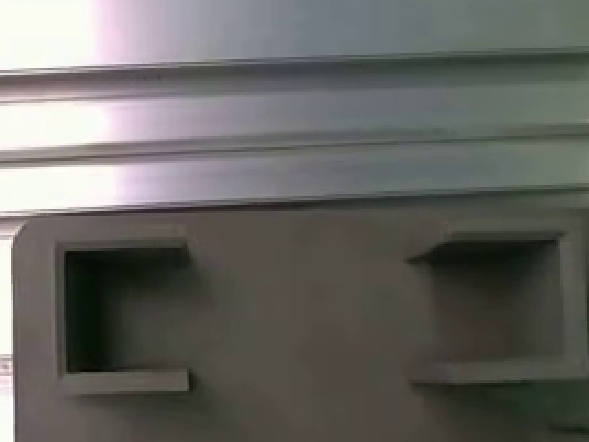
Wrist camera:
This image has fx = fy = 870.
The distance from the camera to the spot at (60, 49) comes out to 25 cm.
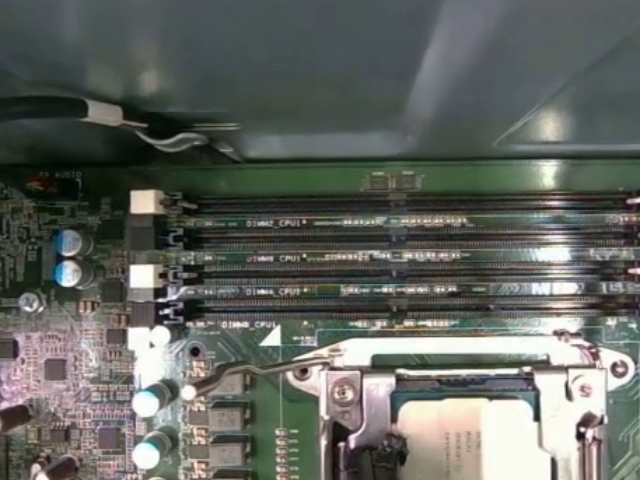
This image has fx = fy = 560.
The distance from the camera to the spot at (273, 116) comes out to 14 cm.
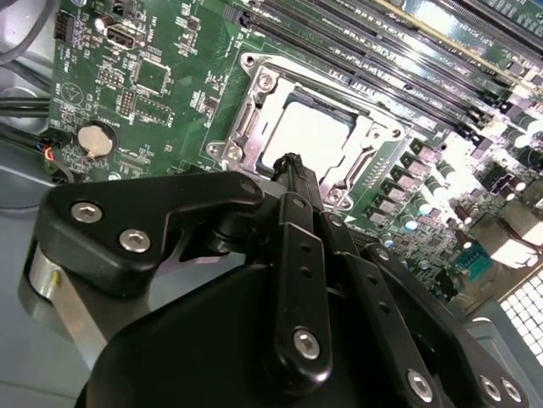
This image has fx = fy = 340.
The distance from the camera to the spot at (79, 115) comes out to 20 cm.
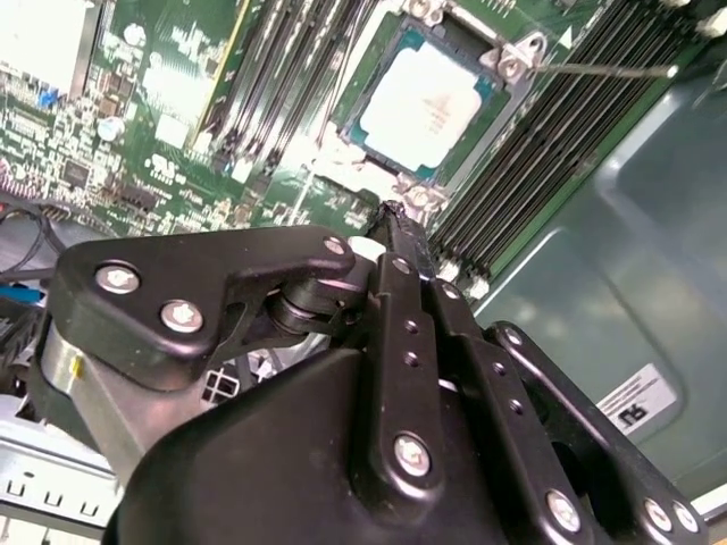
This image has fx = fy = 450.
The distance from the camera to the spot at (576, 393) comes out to 11 cm.
